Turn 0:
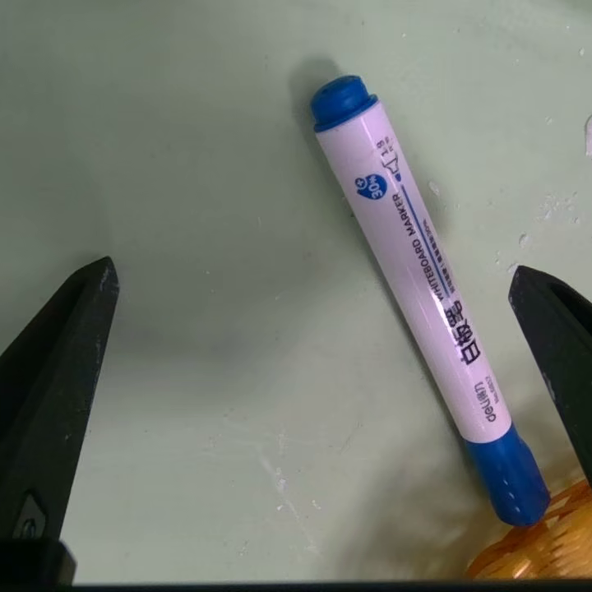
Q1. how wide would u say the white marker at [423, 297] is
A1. About 1.5 cm

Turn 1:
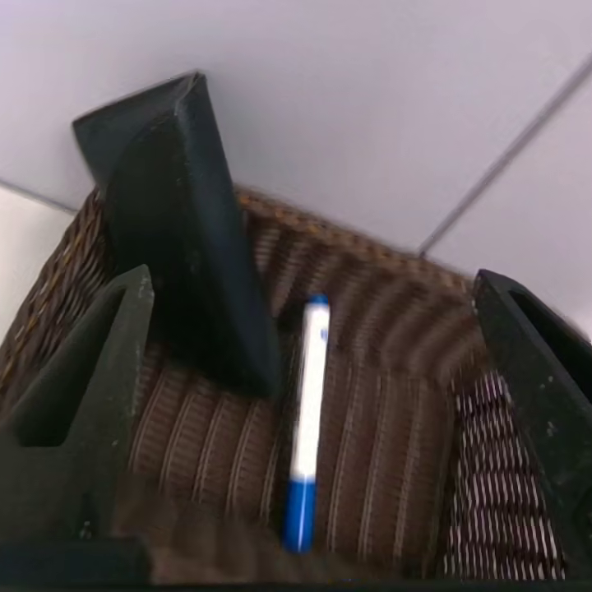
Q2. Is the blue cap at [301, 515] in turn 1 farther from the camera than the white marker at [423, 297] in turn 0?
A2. Yes

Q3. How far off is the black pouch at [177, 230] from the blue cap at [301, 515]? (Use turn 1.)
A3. About 18.2 cm

